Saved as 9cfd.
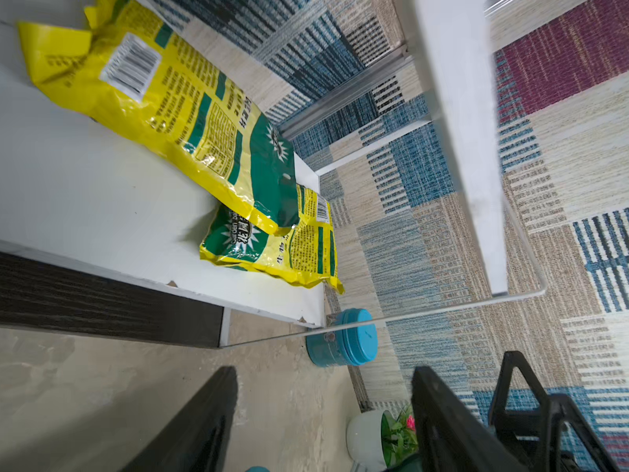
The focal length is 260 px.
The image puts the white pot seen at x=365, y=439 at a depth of 0.538 m.
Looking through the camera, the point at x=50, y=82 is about 0.120 m away.
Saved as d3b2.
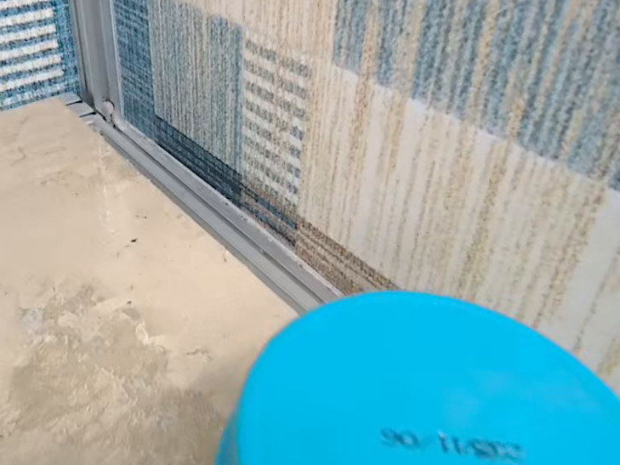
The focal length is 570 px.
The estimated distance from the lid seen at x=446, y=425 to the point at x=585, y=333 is 0.183 m.
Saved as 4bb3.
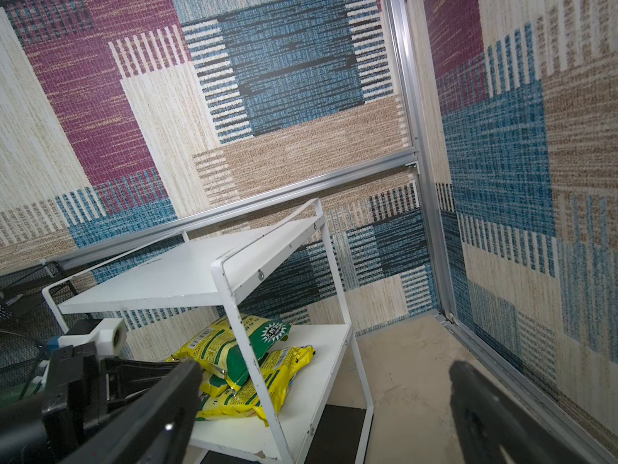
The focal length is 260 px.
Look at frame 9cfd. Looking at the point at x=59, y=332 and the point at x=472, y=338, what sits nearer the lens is the point at x=59, y=332.
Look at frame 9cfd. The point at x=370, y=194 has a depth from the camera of 0.660 m.
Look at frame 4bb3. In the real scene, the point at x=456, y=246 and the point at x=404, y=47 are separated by 0.422 m, point to point.
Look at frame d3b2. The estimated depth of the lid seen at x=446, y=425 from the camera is 0.131 m.
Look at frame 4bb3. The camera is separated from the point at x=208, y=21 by 0.515 m.
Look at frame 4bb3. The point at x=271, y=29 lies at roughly 0.528 m from the camera.
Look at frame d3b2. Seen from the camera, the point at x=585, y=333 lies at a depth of 0.288 m.
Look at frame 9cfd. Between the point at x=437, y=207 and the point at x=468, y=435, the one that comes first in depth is the point at x=468, y=435.
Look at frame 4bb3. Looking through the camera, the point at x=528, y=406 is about 0.399 m away.
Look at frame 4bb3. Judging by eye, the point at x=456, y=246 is 0.584 m from the camera.
